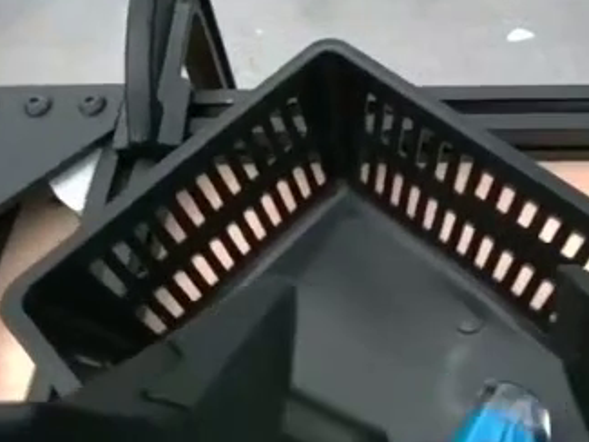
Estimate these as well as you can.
[request] does the gripper need to shift right to line up with the black basket near (337, 189)
(Y/N)
[reply] N
[request] How far is it, along the gripper's heading, from the fingertips to the black basket near (337, 189) in centimeters?
[reply] 9 cm
